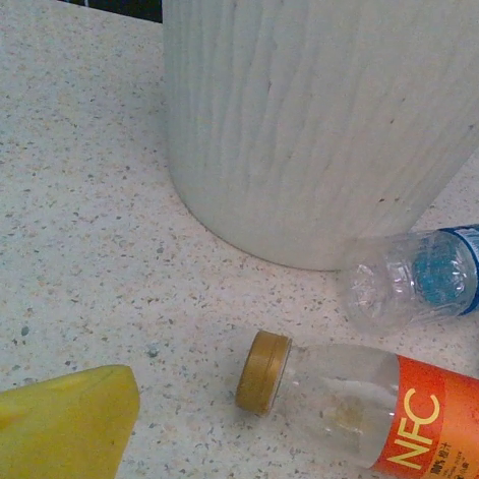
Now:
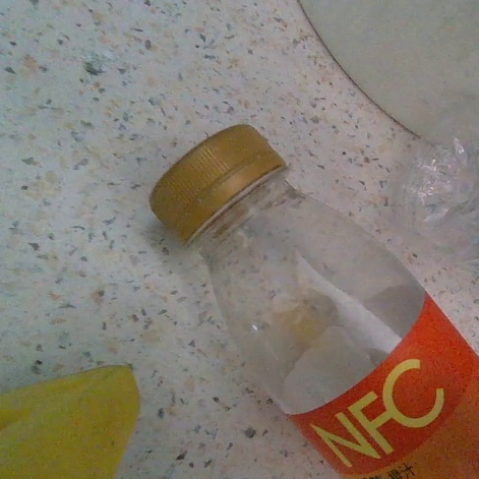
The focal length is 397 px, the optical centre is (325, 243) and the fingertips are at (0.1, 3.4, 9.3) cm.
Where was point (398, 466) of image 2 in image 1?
[440, 447]
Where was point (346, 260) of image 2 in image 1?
[346, 366]
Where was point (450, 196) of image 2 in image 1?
[377, 294]
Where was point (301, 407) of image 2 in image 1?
[375, 454]
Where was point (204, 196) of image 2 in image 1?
[266, 379]
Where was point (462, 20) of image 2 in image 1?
[324, 216]
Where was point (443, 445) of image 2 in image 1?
[452, 421]
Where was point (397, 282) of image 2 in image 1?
[380, 360]
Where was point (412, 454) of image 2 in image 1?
[442, 435]
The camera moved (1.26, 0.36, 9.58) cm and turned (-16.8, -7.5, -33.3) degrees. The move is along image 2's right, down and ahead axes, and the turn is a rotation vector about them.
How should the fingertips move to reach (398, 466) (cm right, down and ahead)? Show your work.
In image 1: (440, 447)
Lens distortion: small
With the camera's turn undone = (440, 447) rotated by (16.8, 7.5, 33.3) degrees = (389, 364)
Shift in y = 364 − 466 = -102 px
Pixels from centre = 364 − 243 = 121 px
Depth = (focal length × move down − pixels from centre × move ahead) ÷ shift = (397 × 0.36 − 121 × 9.58) ÷ (-102) = (142.92 − 1159.18) ÷ (-102) = -1016.26 ÷ (-102) = 10.0 cm
Right of the camera = (x − centre x) × depth ÷ focal length = (398 − 325) × 10.0 ÷ 397 = 1.8 cm
Down from the camera = (y − centre y) × depth ÷ focal length = (466 − 243) × 10.0 ÷ 397 = 5.6 cm
Offset = (right, down, depth) − fingertips = (1.8, 5.6, 10.0) − (0.1, 3.4, 9.3) = (1.7, 2.2, 0.7) cm
Between the fingers? no
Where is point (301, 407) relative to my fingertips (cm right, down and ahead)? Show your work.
In image 1: (375, 454)
Lens distortion: small
With the camera's turn undone = (375, 454) rotated by (16.8, 7.5, 33.3) degrees = (336, 335)
Shift in y = 335 − 407 = -72 px
Pixels from centre = 335 − 243 = 92 px
Depth = (focal length × move down − pixels from centre × move ahead) ÷ shift = (397 × 0.36 − 92 × 9.58) ÷ (-72) = (142.92 − 881.36) ÷ (-72) = -738.44 ÷ (-72) = 10.3 cm
Right of the camera = (x − centre x) × depth ÷ focal length = (301 − 325) × 10.3 ÷ 397 = -0.6 cm
Down from the camera = (y − centre y) × depth ÷ focal length = (407 − 243) × 10.3 ÷ 397 = 4.3 cm
Offset = (right, down, depth) − fingertips = (-0.6, 4.3, 10.3) − (0.1, 3.4, 9.3) = (-0.7, 0.9, 1.0) cm
Between the fingers? maybe
